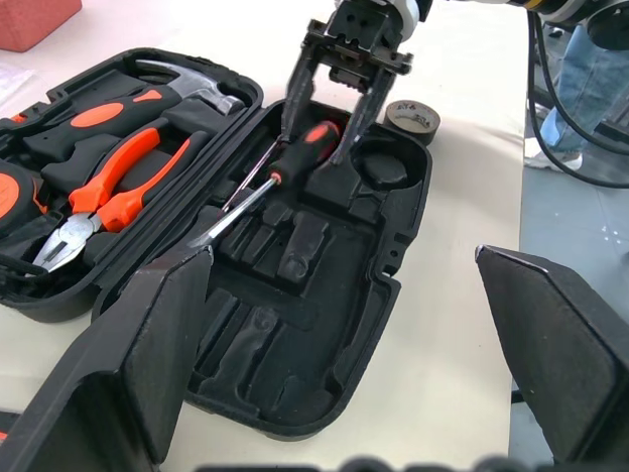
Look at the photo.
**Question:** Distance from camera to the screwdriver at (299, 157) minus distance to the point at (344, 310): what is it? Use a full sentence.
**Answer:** Subtracting the depth of the point at (344, 310) from that of the screwdriver at (299, 157) gives 6.1 cm.

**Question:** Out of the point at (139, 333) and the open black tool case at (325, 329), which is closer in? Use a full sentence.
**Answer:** From the camera's viewpoint, the closer of the point at (139, 333) and the open black tool case at (325, 329) is the point at (139, 333).

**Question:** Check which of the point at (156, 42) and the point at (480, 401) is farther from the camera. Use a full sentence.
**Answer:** Depth comparison of the point at (156, 42) and the point at (480, 401): the farther is the point at (156, 42).

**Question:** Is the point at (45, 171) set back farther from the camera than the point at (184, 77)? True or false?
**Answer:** False

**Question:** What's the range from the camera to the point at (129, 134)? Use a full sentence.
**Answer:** From the viewpoint of this photo, the point at (129, 134) is 29.3 cm away.

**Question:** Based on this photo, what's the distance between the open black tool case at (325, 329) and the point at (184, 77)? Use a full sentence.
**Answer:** Taking depth into account, the open black tool case at (325, 329) and the point at (184, 77) are 25.1 cm apart.

